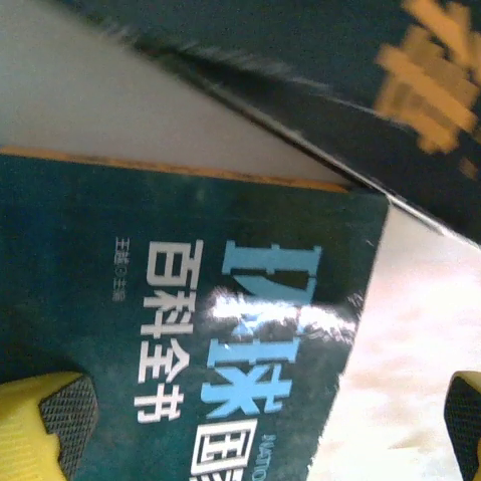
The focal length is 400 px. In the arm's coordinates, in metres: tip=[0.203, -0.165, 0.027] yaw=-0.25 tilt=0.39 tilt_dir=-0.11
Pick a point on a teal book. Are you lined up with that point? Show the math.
Teal book: pixel (149, 332)
Spot straight below the gripper: (249, 359)
Error right in the picture: about -0.024 m
Error up in the picture: about 0.013 m
Picture right, in the arm's axes = (cos(yaw), sin(yaw)) = (cos(-0.25), sin(-0.25)) = (0.969, -0.247)
Picture up, in the arm's axes = (-sin(yaw), cos(yaw)) = (0.247, 0.969)
Move = error right * picture right + error up * picture up = -0.024 * (0.969, -0.247) + 0.013 * (0.247, 0.969) = (-0.020, 0.019) m
Goal = tip + move = (0.203, -0.165) + (-0.020, 0.019) = (0.183, -0.146) m
Distance to move = sqrt((-0.020)^2 + 0.019^2) = 0.028 m
Lined up (within 0.02 m)? 0.028 >= 0.02, so no
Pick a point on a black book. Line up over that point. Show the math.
Black book: pixel (401, 90)
Spot straight below the gripper: (249, 359)
Error right in the picture: about 0.033 m
Error up in the picture: about 0.065 m
Picture right, in the arm's axes = (cos(yaw), sin(yaw)) = (cos(-0.25), sin(-0.25)) = (0.969, -0.247)
Picture up, in the arm's axes = (-sin(yaw), cos(yaw)) = (0.247, 0.969)
Move = error right * picture right + error up * picture up = 0.033 * (0.969, -0.247) + 0.065 * (0.247, 0.969) = (0.048, 0.055) m
Goal = tip + move = (0.203, -0.165) + (0.048, 0.055) = (0.251, -0.110) m
Distance to move = sqrt(0.048^2 + 0.055^2) = 0.073 m
Lined up before the move (within 0.02 m)? 0.073 >= 0.02, so no
